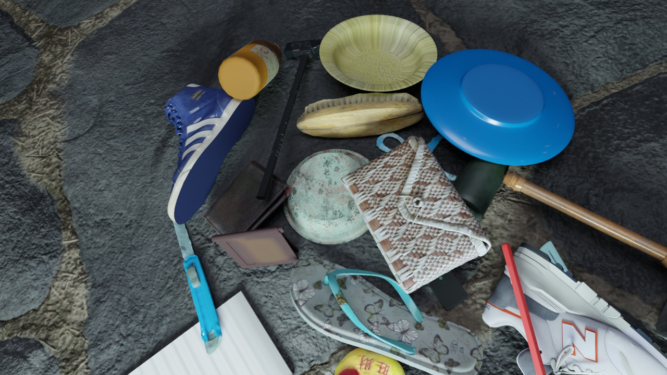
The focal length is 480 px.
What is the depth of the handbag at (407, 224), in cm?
61.9
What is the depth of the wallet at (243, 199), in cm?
71.0
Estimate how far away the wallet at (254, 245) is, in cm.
64.5
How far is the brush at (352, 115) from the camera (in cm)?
73.4
